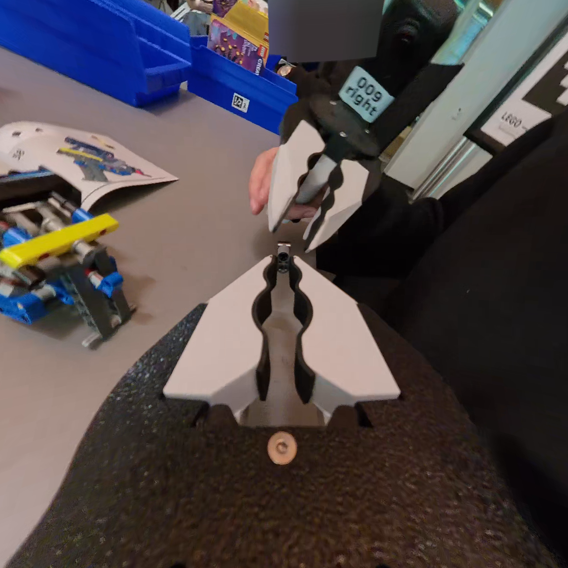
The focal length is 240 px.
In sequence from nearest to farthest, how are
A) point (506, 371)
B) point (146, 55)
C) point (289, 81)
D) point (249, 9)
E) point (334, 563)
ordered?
point (334, 563), point (506, 371), point (146, 55), point (249, 9), point (289, 81)

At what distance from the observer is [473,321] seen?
181 millimetres

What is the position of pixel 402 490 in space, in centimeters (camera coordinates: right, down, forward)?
(2.2, 3.8, 4.4)

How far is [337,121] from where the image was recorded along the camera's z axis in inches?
7.81

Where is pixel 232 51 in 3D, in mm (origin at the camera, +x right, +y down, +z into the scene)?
(-123, -563, 576)

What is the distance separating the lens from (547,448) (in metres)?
0.130

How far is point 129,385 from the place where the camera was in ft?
0.218

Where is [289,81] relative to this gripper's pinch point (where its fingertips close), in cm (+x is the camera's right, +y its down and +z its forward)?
(1.7, -61.0, 58.3)

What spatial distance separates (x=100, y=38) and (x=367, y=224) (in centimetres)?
43.2

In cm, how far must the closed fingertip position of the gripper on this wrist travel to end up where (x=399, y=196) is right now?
24.4

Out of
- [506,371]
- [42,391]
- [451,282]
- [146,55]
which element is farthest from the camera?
[146,55]

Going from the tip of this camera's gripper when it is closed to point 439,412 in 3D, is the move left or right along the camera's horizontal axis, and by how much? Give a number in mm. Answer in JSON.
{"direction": "right", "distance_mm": 39}

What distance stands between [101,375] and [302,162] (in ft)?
0.605

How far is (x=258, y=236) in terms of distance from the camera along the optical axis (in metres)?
0.290

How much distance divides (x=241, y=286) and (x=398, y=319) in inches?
7.58

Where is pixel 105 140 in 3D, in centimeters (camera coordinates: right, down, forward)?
(-21.2, -17.0, 28.2)

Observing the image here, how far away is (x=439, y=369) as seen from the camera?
0.186 meters

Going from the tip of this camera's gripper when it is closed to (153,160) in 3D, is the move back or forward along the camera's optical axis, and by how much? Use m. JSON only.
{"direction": "forward", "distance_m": 0.153}

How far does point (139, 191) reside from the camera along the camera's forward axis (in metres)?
0.259

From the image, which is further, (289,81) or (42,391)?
(289,81)

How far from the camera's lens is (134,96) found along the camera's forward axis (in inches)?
14.45

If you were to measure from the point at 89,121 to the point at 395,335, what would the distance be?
0.428m

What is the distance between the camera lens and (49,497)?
107 mm

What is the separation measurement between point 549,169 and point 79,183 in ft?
1.290

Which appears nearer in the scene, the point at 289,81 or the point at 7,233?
the point at 7,233

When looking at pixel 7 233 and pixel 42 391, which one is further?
pixel 42 391

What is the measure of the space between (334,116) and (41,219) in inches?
8.51
